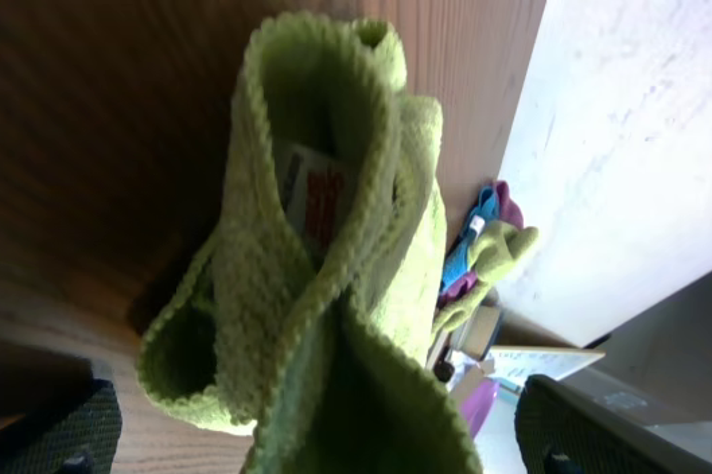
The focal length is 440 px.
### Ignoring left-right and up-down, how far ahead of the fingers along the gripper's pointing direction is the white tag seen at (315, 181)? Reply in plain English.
Roughly 1.1 centimetres.

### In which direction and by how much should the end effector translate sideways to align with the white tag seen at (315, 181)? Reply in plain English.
0.2 centimetres to the right or so.

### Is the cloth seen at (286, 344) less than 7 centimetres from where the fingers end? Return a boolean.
true

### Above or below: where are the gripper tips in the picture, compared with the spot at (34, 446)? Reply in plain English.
The gripper tips appear above the spot at (34, 446) in the picture.

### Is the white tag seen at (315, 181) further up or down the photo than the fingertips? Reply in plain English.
In the photo, the white tag seen at (315, 181) appears further up.

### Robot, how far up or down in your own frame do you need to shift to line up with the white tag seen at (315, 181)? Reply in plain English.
Target offset 4.6 centimetres up.

